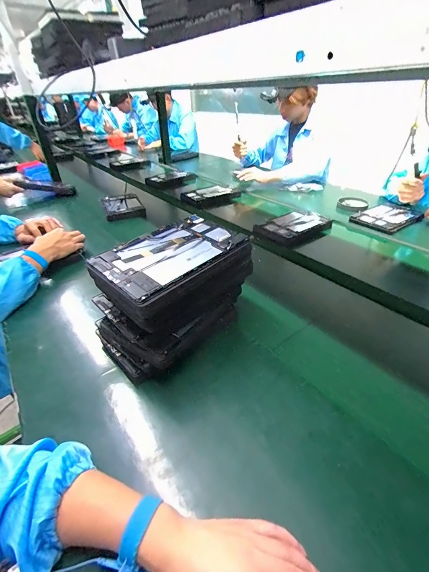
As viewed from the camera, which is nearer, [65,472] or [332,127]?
[65,472]

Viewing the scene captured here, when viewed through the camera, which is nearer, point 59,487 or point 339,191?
point 59,487

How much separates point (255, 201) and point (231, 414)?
1.208 metres

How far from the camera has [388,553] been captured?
284 millimetres

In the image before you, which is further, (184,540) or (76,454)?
(76,454)

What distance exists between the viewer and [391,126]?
1.404 metres

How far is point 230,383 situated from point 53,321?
1.436ft

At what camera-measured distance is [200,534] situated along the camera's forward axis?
27.0 centimetres

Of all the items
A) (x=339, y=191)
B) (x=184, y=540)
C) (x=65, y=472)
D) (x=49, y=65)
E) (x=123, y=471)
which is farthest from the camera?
(x=339, y=191)

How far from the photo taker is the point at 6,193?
150.4 centimetres

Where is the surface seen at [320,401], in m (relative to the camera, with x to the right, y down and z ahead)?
(0.158, 0.173, 0.413)

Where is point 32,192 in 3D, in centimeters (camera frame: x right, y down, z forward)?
(-100.7, -51.5, 153.0)

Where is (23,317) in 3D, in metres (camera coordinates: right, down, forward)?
(-0.459, 0.075, 0.664)

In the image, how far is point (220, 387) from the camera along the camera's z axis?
445 mm

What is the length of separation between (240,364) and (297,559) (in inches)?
9.86

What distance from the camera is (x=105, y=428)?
404mm

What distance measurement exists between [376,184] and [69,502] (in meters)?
1.811

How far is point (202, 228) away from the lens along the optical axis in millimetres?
531

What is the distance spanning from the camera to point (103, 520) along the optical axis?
27.6 centimetres

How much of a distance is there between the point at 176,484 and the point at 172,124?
2850 millimetres

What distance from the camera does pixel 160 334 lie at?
44.2cm

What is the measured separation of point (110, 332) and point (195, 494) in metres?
0.279

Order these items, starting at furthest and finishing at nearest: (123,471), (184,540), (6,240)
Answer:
1. (6,240)
2. (123,471)
3. (184,540)
